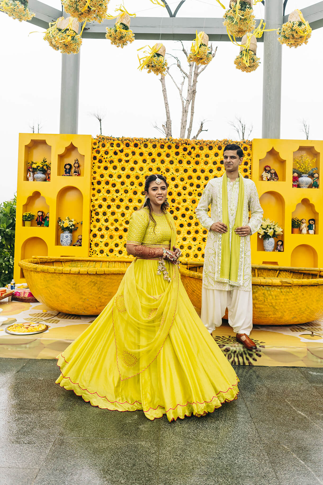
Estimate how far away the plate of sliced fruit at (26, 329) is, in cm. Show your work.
Edges: (5, 328), (47, 328)
Real size: about 38.6 cm
Apparent size = 47 - 5 = 42 px
Focal length: about 320 px
Depth = focal length * real size / apparent size = 320 * 38.6 / 42 = 294.1 cm
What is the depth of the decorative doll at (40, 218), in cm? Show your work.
Edges: (42, 210), (38, 226)
Real size: about 28.0 cm
Apparent size = sqrt((42 - 38)^2 + (226 - 210)^2) = 16 px
Depth = focal length * real size / apparent size = 320 * 28.0 / 16 = 560.0 cm
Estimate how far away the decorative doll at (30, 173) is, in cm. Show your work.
Edges: (30, 167), (30, 181)
Real size: about 24.1 cm
Apparent size = 181 - 167 = 14 px
Depth = focal length * real size / apparent size = 320 * 24.1 / 14 = 550.9 cm
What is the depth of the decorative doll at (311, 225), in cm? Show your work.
Edges: (311, 218), (311, 234)
Real size: about 27.2 cm
Apparent size = 234 - 218 = 16 px
Depth = focal length * real size / apparent size = 320 * 27.2 / 16 = 544.0 cm
